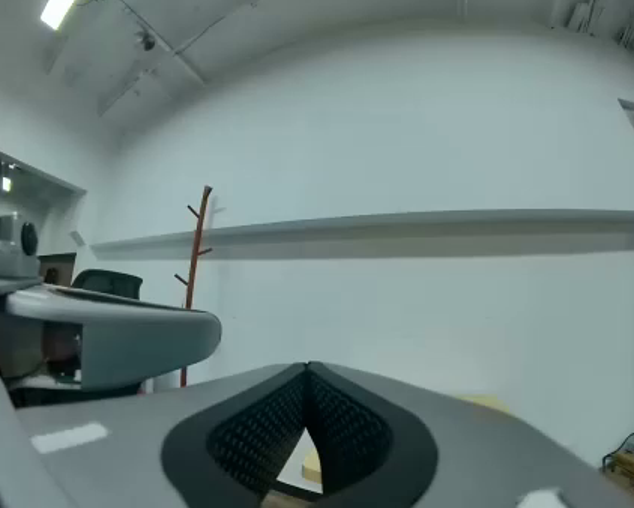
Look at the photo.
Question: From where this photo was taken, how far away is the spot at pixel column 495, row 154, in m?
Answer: 0.79

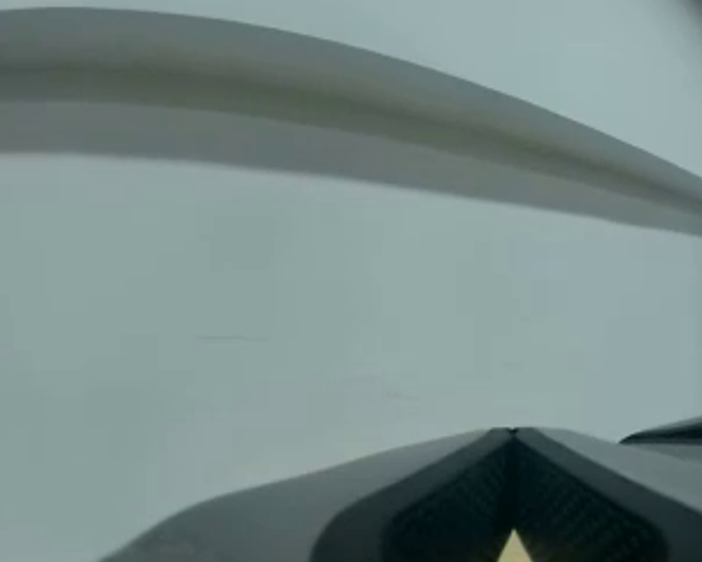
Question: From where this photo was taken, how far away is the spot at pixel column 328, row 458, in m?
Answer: 0.56

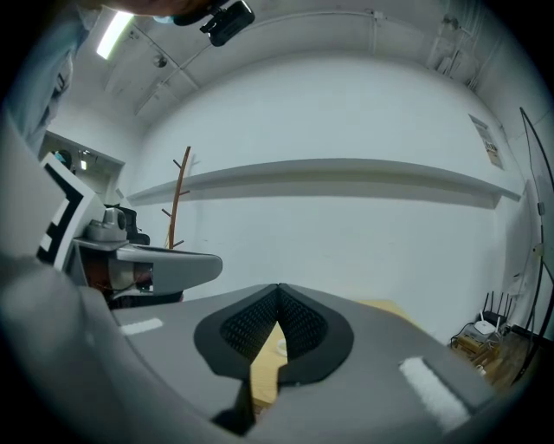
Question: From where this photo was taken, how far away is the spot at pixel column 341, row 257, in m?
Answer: 0.65

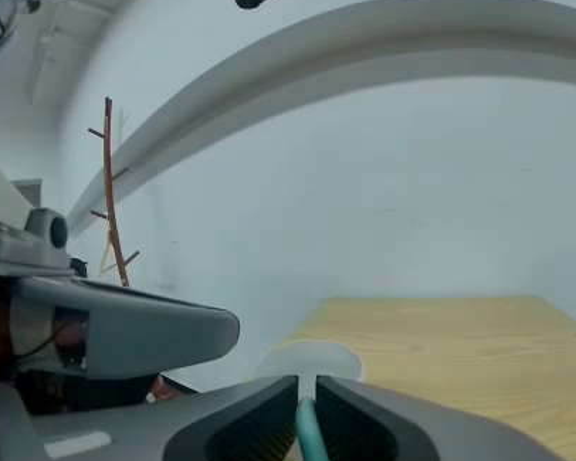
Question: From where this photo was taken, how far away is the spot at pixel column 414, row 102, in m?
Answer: 0.47

